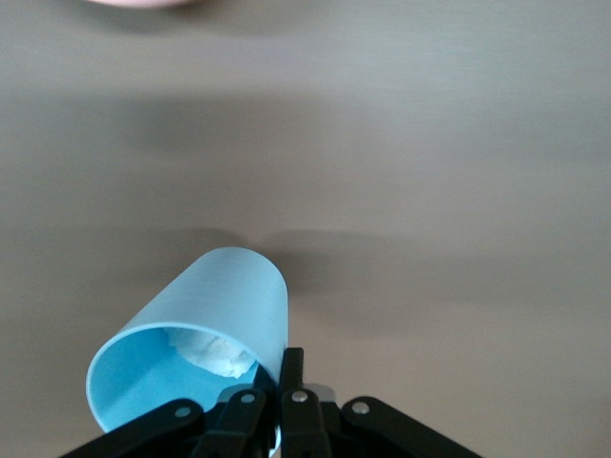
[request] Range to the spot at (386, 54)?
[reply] 0.205 meters
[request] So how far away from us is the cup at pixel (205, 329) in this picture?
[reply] 0.130 meters
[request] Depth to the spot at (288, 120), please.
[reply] 0.218 meters
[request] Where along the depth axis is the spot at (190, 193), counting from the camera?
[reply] 0.234 meters
